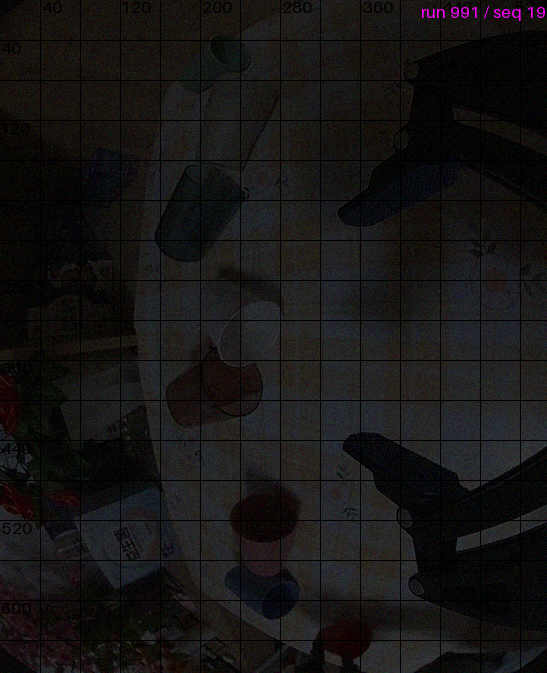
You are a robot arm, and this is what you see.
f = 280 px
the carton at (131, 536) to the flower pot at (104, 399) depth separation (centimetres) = 7.0
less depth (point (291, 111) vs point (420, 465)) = point (420, 465)
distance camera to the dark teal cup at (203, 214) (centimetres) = 24.9
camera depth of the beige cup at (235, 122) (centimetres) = 21.4
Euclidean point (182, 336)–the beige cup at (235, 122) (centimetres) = 27.0
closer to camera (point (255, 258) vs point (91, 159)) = point (255, 258)
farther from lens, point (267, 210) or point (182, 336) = point (182, 336)
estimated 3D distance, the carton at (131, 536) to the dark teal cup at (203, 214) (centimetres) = 69.3
